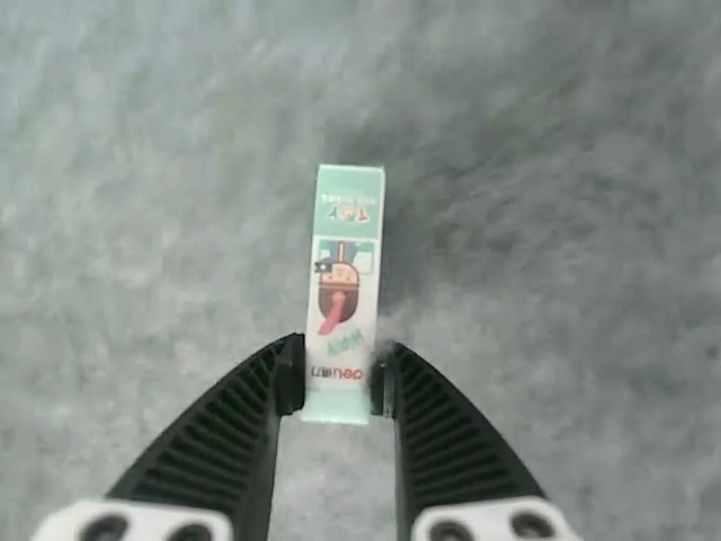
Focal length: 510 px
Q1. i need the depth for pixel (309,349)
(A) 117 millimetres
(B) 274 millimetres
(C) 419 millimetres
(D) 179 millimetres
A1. A

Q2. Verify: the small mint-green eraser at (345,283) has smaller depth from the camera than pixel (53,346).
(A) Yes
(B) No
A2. A

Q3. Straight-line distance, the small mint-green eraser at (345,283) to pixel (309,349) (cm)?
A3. 1.8 centimetres

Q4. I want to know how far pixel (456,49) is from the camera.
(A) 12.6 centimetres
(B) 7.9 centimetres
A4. A

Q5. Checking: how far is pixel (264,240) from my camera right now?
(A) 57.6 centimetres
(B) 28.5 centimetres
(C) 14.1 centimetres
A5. C

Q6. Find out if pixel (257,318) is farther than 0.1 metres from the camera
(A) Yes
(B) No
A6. A

